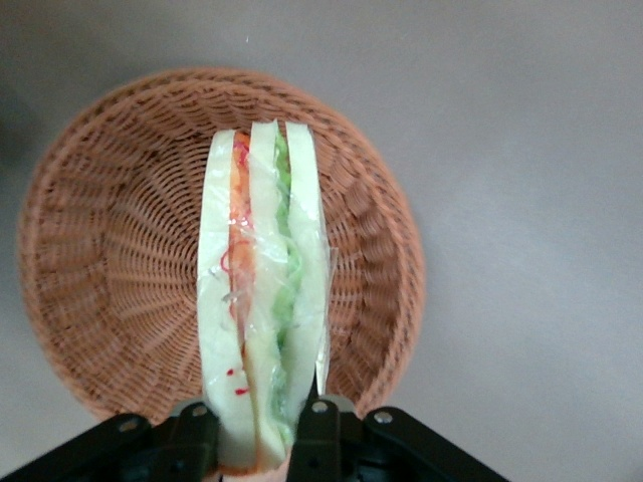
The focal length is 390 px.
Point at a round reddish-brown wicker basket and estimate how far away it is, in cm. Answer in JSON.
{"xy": [108, 235], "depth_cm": 31.8}
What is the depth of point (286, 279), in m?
0.122
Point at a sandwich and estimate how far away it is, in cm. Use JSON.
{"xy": [262, 270], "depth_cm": 12.2}
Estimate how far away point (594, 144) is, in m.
0.286
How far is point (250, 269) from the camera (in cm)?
12.1
